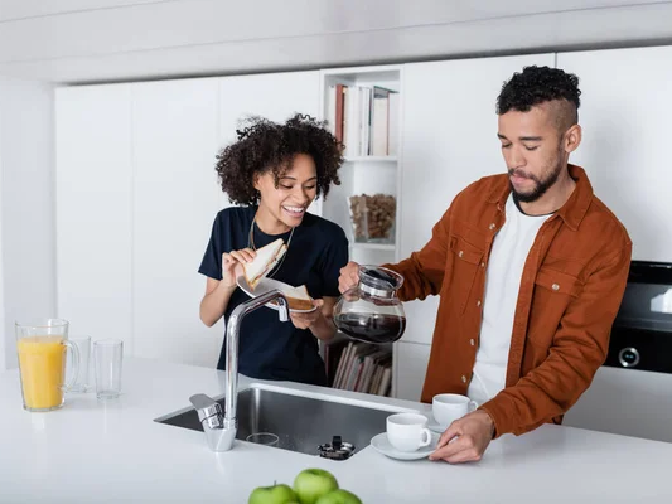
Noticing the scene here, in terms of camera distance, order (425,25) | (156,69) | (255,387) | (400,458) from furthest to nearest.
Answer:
1. (156,69)
2. (425,25)
3. (255,387)
4. (400,458)

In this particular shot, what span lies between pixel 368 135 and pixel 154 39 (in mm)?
960

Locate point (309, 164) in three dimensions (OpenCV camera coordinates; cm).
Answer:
(-8, -26, 222)

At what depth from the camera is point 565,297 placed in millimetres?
1913

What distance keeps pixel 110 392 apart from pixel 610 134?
191 centimetres

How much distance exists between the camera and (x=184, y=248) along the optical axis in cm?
367

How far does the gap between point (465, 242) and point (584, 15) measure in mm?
810

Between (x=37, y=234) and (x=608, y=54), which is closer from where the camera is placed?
(x=608, y=54)

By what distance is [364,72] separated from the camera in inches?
124

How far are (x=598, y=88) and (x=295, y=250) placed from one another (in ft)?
4.20

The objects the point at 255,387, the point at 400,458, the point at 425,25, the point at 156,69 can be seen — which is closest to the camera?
the point at 400,458

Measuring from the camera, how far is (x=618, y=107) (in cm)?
264

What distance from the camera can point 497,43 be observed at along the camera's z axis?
2.70 metres

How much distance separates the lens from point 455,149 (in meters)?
2.95

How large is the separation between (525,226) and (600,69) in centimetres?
93

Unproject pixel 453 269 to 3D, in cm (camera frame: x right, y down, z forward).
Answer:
(35, 5, 220)

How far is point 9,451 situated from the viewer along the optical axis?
154cm

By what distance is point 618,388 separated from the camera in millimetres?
2712

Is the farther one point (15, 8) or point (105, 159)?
point (105, 159)

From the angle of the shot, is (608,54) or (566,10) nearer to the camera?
(566,10)

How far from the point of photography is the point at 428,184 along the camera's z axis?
3.01m

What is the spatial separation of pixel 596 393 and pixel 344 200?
4.47 ft

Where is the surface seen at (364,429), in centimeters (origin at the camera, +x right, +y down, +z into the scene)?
(7, 46, 191)
